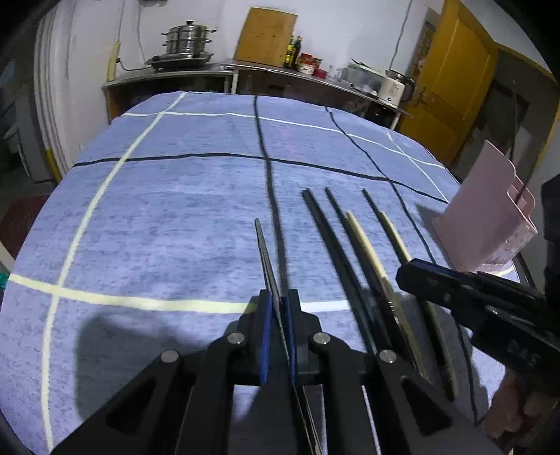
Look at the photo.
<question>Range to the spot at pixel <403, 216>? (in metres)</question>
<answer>0.217 m.</answer>
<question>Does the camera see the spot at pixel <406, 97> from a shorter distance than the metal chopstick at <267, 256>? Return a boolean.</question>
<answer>False</answer>
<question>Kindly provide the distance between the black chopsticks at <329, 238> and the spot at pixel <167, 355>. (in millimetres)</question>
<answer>142 mm.</answer>
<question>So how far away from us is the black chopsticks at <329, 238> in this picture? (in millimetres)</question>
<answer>171 mm.</answer>
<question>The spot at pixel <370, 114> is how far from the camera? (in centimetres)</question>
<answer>134.0 cm.</answer>
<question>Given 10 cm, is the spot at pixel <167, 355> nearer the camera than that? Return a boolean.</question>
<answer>True</answer>
